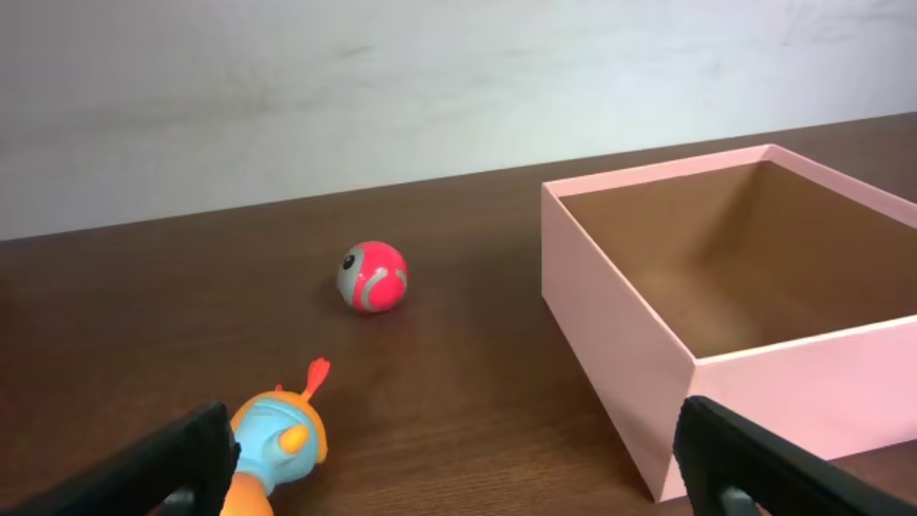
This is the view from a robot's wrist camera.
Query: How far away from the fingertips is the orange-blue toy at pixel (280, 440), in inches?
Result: 7.4 inches
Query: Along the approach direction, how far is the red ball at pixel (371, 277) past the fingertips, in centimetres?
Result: 26.0 centimetres
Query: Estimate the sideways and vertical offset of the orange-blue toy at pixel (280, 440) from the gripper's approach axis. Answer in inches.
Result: Left: 3.8 inches, down: 4.8 inches
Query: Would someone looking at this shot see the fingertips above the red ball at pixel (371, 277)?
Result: No
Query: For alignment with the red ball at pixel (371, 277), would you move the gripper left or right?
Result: Left
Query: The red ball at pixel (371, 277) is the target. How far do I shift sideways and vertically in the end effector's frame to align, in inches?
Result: Left: 2.8 inches, down: 4.2 inches
